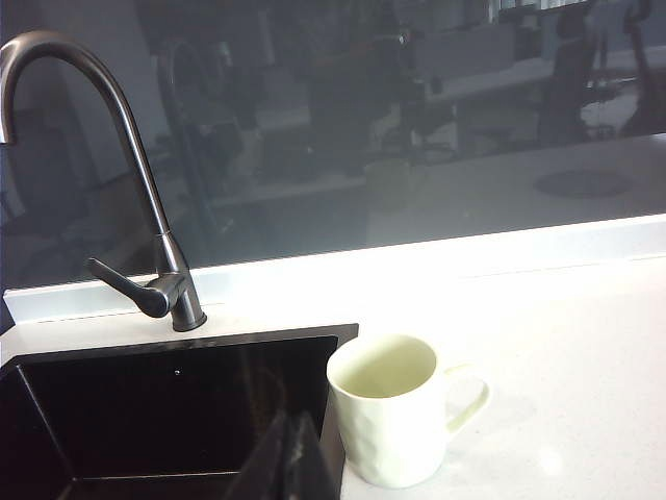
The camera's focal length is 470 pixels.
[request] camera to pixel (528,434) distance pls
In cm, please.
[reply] Approximately 40.0 centimeters.
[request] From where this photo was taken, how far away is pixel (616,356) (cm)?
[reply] Approximately 47.2 centimeters.
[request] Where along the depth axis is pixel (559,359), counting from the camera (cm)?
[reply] Approximately 48.3 centimeters.
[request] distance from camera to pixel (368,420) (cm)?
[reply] Approximately 34.5 centimeters.
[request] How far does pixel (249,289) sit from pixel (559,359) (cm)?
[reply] Approximately 43.6 centimeters.
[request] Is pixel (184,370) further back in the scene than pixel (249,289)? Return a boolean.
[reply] False
